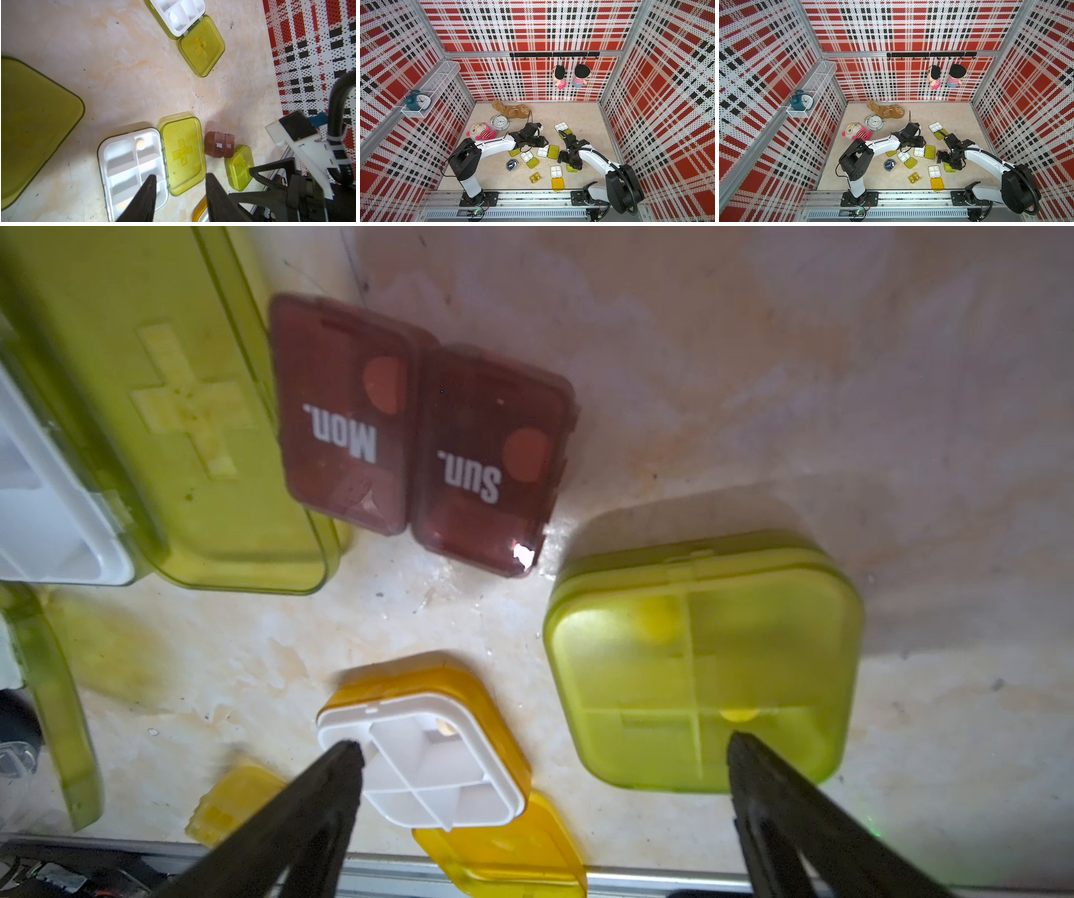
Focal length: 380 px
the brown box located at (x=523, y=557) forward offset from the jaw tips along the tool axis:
1.1 centimeters
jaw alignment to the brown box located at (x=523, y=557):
left by 0.4 centimeters, then up by 5.1 centimeters
